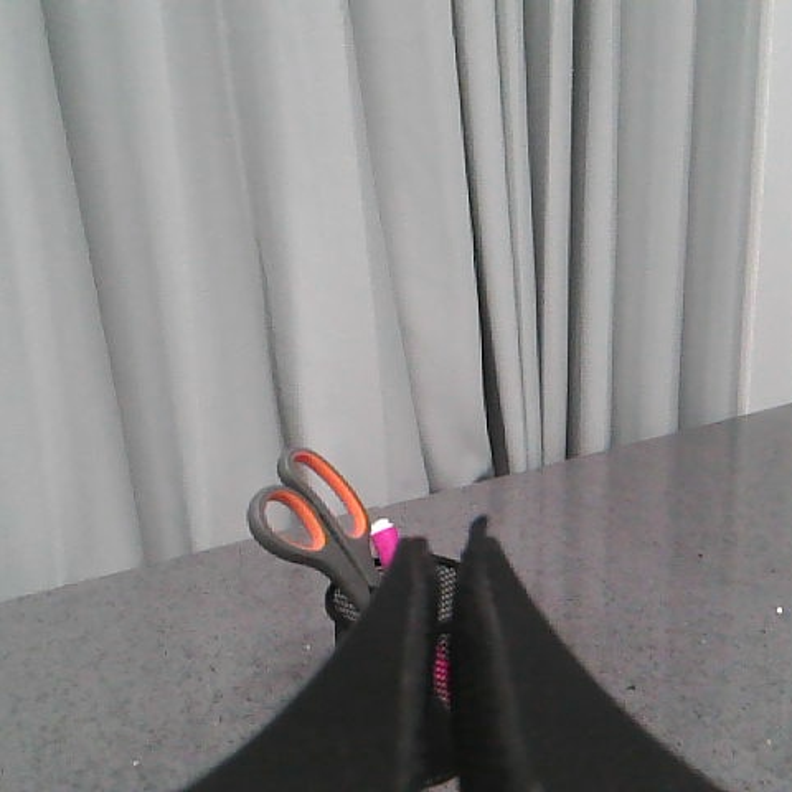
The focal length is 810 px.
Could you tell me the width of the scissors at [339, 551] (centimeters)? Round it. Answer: 7 cm.
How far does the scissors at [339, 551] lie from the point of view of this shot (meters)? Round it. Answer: 0.45 m.
